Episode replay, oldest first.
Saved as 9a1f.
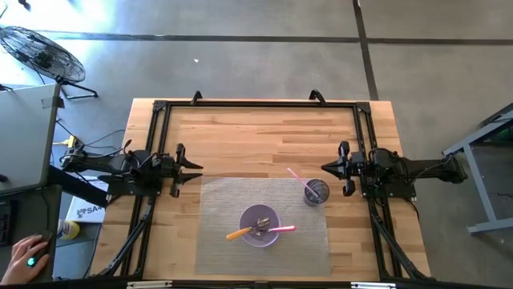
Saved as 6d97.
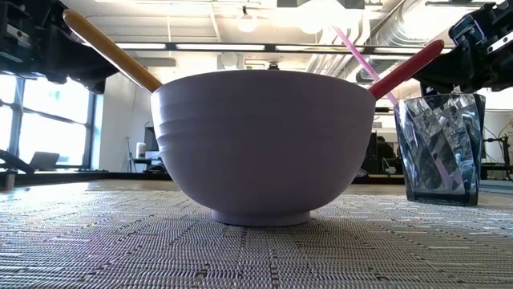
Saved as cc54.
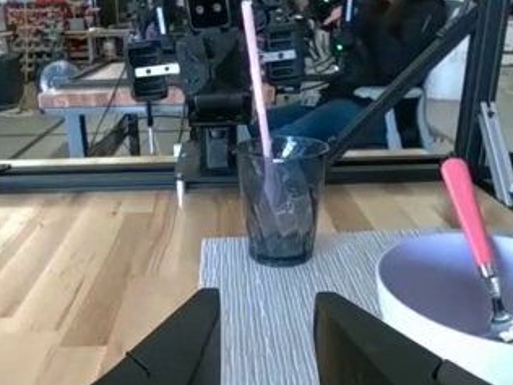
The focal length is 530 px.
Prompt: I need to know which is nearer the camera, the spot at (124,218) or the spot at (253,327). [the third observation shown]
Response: spot at (253,327)

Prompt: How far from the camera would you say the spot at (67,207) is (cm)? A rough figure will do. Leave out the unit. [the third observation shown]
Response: 69

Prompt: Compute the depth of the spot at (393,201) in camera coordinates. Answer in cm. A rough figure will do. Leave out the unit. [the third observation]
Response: 70

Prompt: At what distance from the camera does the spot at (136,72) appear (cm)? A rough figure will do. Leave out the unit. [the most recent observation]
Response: 57

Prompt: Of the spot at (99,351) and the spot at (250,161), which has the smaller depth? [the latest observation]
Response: spot at (99,351)

